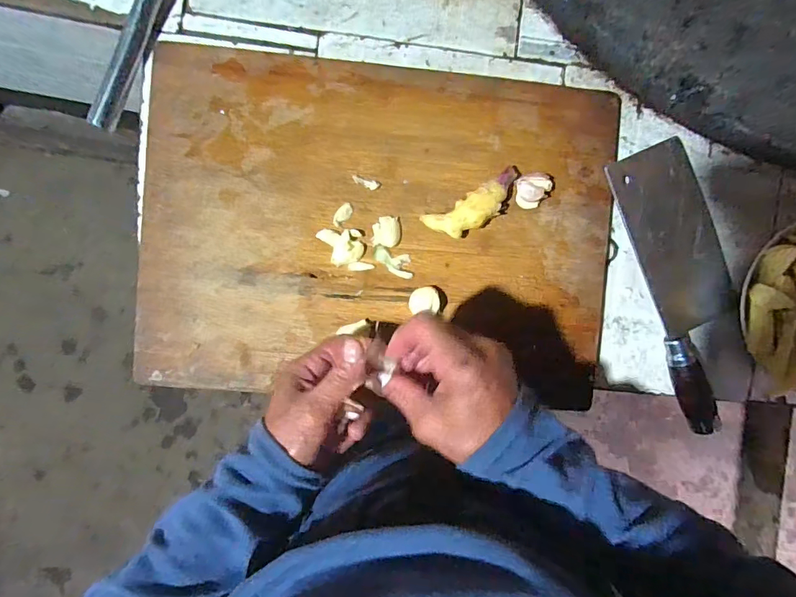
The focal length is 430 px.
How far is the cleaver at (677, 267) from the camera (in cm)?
44.7
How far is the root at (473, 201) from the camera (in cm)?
41.5
